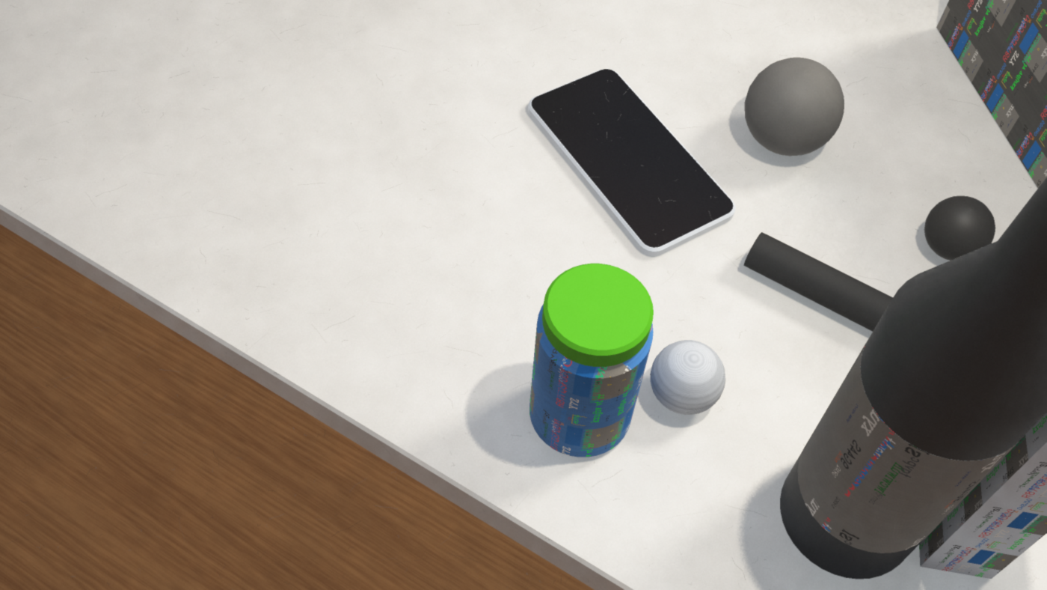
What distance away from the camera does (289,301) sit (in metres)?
0.656

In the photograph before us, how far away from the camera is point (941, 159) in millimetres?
744

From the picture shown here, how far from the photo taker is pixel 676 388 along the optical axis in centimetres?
59.1

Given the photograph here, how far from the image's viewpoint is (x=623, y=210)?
0.696 m

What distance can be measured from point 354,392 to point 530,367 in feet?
0.349

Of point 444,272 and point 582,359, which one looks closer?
point 582,359

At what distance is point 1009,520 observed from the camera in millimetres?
511

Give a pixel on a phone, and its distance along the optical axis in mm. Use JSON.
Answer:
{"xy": [631, 162], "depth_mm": 720}

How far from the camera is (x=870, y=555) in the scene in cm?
54.0

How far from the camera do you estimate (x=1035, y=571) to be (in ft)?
1.887

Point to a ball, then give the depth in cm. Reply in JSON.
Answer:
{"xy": [687, 377], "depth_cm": 58.9}

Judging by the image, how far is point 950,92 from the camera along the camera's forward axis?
78.2 centimetres

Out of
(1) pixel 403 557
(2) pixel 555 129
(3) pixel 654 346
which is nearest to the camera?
(3) pixel 654 346

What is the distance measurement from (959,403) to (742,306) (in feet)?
0.842

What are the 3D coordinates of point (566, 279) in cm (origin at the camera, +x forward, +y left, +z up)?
(53.0, -2.2, 0.8)

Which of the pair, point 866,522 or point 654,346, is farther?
point 654,346

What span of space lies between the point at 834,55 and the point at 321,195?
0.402 metres

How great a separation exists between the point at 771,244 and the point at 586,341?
0.676 ft

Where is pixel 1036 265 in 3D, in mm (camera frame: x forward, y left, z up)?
(372, -182, 10)
